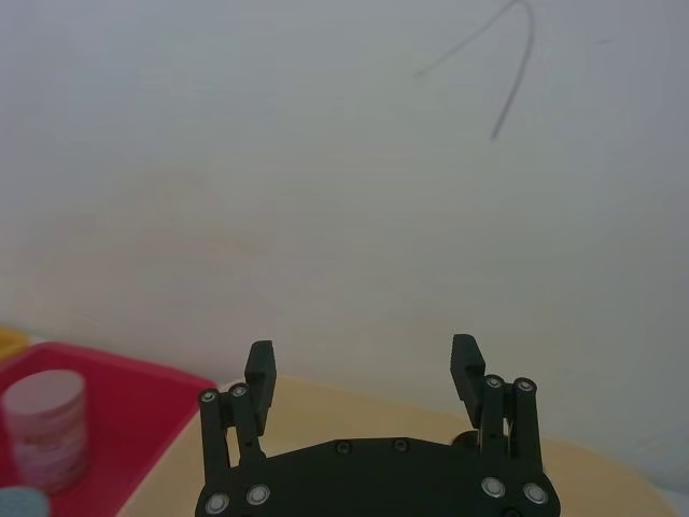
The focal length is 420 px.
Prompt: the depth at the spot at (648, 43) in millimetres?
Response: 305mm

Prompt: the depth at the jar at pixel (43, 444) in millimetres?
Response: 300mm

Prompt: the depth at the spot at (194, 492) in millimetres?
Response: 327mm

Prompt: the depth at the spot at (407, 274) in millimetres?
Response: 409mm

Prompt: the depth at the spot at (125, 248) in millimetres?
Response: 452mm

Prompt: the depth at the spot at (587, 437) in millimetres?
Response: 427mm

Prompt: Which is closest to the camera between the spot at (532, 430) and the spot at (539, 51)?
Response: the spot at (532, 430)

